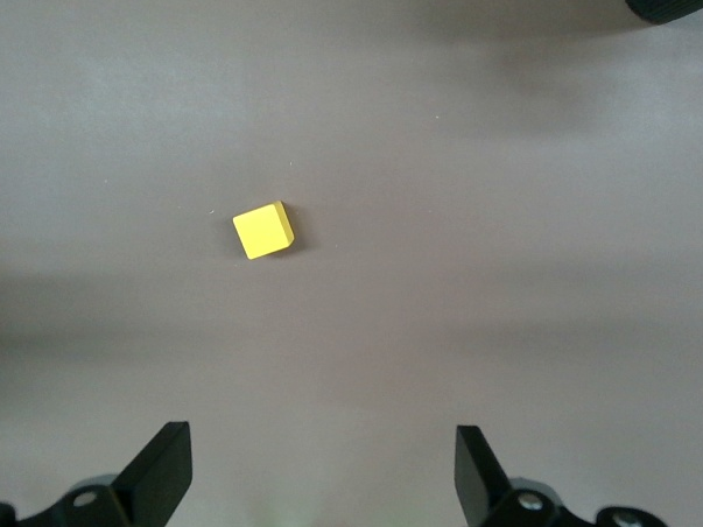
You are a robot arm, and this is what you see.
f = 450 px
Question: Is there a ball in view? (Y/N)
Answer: N

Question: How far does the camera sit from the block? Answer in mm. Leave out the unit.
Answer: 494

